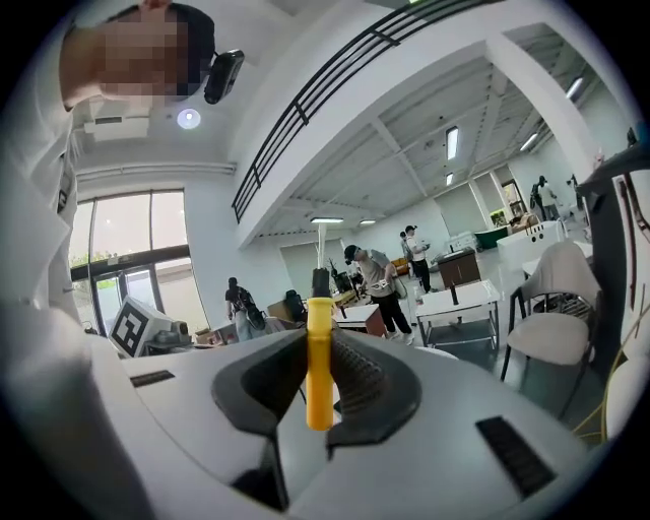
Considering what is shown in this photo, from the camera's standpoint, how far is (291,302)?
418.4cm

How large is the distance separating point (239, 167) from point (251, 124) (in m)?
1.364

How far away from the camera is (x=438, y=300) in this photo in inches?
48.69

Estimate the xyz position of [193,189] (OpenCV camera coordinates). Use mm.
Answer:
(-3476, -1808, 3218)

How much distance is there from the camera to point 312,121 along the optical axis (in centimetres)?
147.7

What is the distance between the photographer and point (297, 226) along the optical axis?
454.8 centimetres

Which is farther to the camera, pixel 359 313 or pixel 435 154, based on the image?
pixel 435 154

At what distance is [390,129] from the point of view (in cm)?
172.0

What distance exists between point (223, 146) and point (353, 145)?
3419mm

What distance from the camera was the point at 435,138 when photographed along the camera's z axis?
2016 millimetres

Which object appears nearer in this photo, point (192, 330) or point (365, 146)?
point (365, 146)

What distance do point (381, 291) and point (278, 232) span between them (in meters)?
3.440

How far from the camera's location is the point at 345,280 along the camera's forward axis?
541.2 cm

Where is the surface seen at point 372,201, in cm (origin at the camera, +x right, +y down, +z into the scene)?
(150.6, -166.6, 438.7)

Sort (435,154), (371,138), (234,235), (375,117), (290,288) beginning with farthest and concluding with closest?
(290,288)
(234,235)
(435,154)
(371,138)
(375,117)

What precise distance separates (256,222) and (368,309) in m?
2.410

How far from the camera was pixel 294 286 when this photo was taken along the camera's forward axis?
4.630 meters

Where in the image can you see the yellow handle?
(320, 358)
